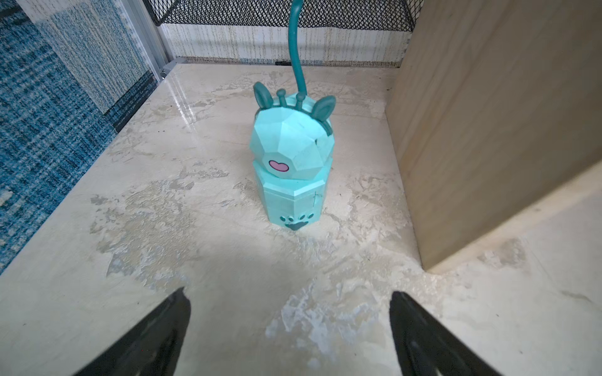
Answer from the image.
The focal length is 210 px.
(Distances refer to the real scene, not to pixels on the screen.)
(1) Estimate the distance that separates point (166, 176) and point (261, 280).
Solution: about 5.9 inches
(2) What distance separates point (529, 315) from the camera?
Solution: about 5.6 inches
(3) depth from camera for point (413, 124)
Solution: about 7.7 inches
(4) Which is closer to where the photo was taken from, point (149, 192) or point (477, 67)?
Solution: point (477, 67)
(5) What is the distance between the camera and point (178, 29)?
Solution: about 14.8 inches
